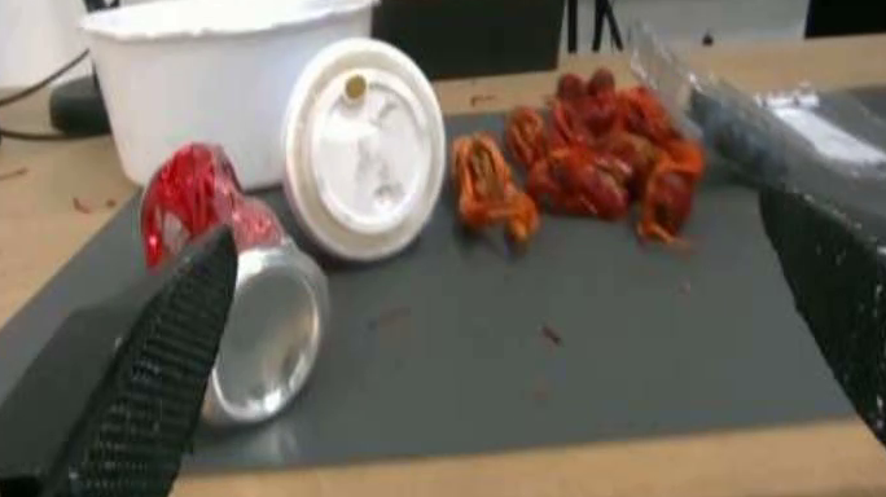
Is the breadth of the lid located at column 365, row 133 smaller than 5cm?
nope
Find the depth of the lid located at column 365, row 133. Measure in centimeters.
33.2cm
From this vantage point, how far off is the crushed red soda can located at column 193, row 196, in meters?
0.291m
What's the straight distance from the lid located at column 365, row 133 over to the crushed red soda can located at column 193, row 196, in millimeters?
88mm
